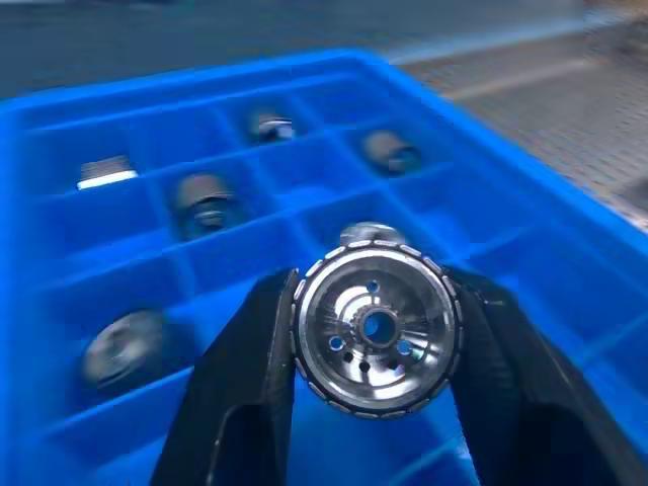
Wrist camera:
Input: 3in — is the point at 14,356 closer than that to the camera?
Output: no
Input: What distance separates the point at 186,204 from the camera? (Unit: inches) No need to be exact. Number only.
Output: 7
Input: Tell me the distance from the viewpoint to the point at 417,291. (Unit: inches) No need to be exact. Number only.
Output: 3
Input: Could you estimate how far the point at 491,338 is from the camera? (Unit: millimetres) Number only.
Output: 69
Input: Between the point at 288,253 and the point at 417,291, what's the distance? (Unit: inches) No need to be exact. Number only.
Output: 4
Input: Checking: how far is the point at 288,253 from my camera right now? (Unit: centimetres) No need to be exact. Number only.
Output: 18
